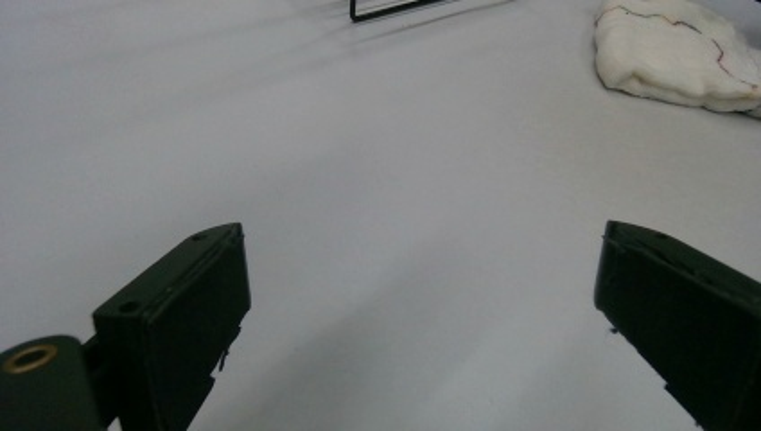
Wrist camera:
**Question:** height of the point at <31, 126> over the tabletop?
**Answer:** Relative to the tabletop, the height of the point at <31, 126> is 0.000 metres.

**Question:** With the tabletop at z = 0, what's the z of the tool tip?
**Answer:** The fingertips are 0.049 metres off the tabletop.

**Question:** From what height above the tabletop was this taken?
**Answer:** The camera is 0.139 metres above the tabletop.

